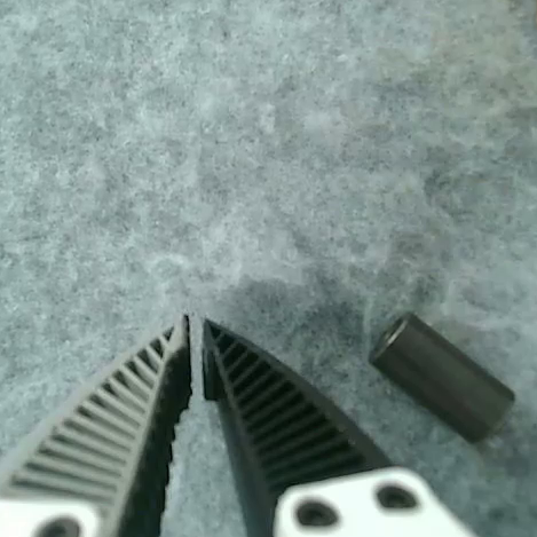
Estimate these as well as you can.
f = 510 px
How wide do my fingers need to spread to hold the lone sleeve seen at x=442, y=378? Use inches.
around 0.6 in
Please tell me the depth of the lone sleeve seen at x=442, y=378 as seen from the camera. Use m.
around 0.127 m
